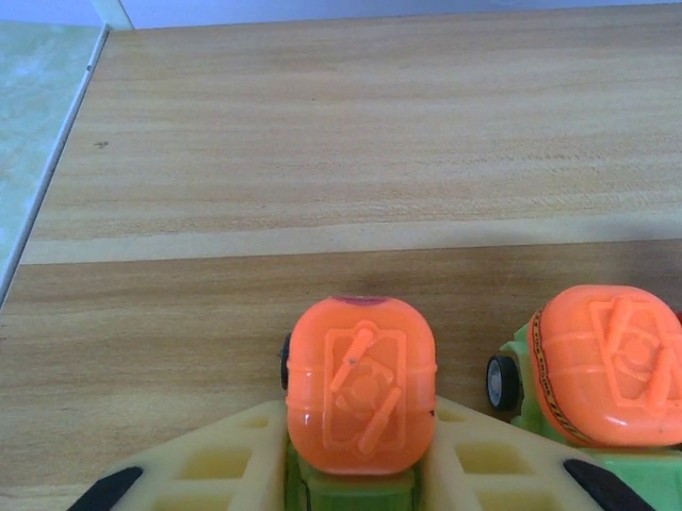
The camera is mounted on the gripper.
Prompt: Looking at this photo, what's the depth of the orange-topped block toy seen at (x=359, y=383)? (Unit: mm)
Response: Its depth is about 63 mm.

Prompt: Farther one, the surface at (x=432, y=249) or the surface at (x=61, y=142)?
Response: The surface at (x=61, y=142) is further.

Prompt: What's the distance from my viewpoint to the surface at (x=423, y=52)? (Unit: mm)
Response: Somewhere near 169 mm.

